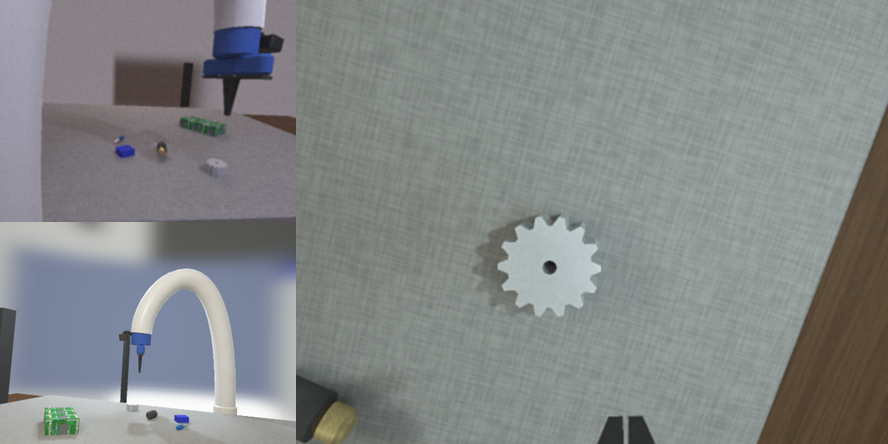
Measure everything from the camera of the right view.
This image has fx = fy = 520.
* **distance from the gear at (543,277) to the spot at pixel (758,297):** 11 cm
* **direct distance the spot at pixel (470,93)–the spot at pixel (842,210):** 18 cm
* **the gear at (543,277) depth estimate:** 23 cm
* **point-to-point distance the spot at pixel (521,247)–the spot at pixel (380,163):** 8 cm
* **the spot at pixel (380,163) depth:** 24 cm
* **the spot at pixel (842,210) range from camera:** 24 cm
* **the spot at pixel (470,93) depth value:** 24 cm
